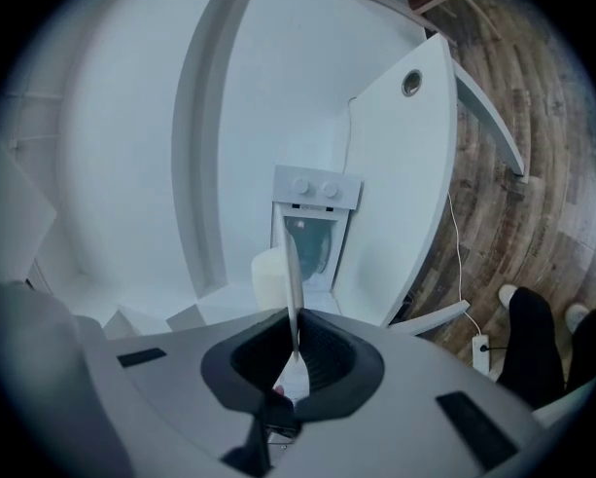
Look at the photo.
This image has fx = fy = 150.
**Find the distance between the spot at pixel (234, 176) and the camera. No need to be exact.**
Depth: 67 cm.

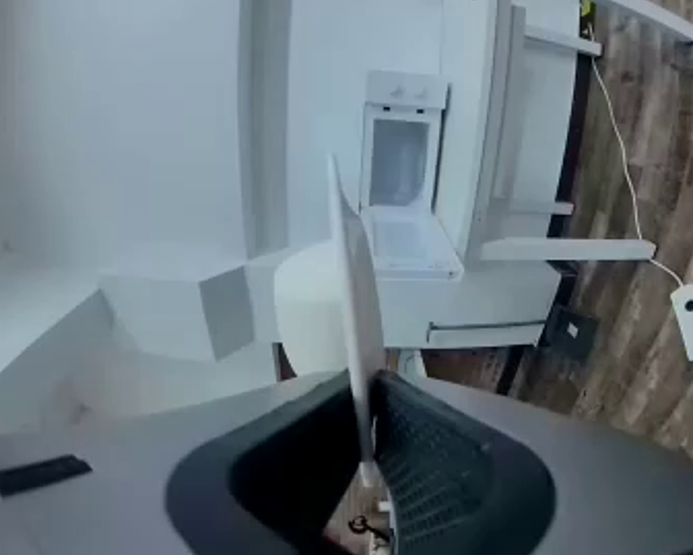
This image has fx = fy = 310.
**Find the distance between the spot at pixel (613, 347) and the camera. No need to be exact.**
Depth: 99 cm.

